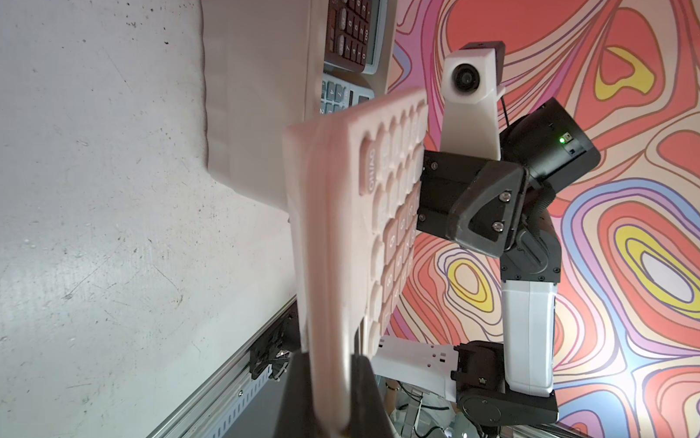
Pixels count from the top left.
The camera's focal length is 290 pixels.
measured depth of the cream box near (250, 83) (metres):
0.256
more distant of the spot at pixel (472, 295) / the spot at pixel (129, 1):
spot at pixel (472, 295)
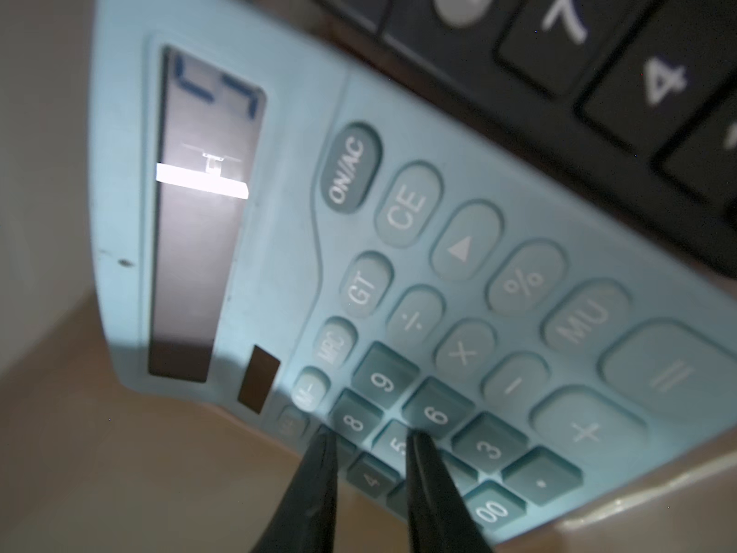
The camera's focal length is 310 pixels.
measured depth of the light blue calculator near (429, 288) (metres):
0.068
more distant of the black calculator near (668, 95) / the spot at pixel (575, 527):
spot at pixel (575, 527)
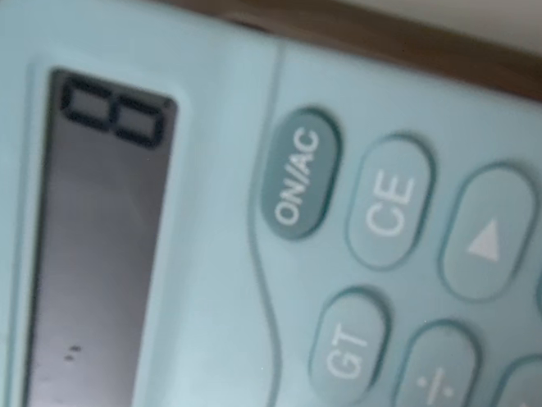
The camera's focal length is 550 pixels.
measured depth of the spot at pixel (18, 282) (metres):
0.098
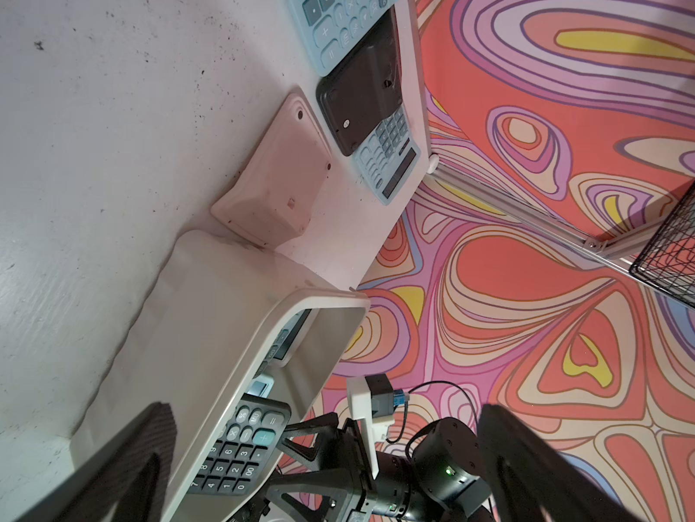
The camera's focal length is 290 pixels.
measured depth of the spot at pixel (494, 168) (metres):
0.687
